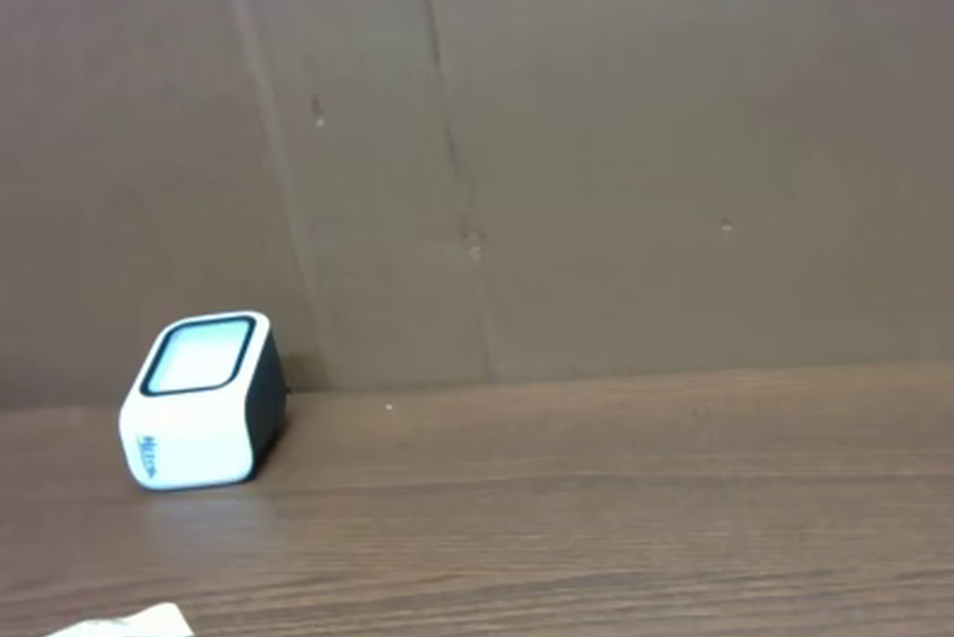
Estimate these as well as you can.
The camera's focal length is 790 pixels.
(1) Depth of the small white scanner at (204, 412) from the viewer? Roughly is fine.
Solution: 21 inches
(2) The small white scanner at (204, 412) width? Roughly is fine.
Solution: 5 inches
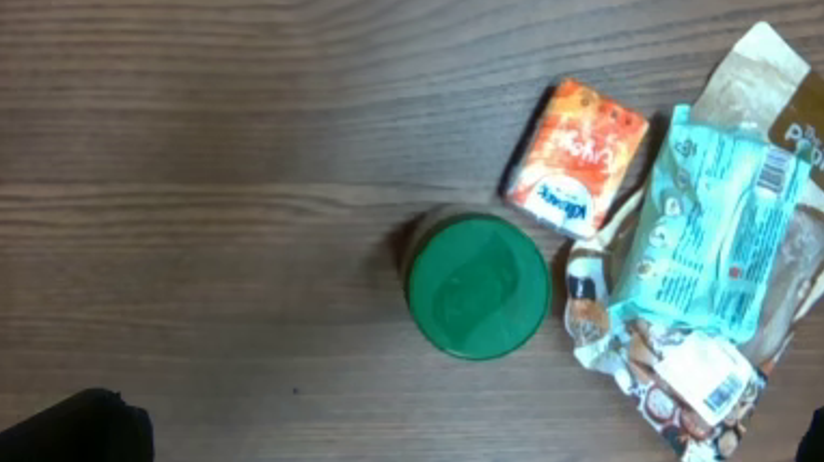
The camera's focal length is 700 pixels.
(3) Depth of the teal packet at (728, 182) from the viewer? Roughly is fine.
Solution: 15 inches
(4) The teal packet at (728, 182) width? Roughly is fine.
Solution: 3 inches
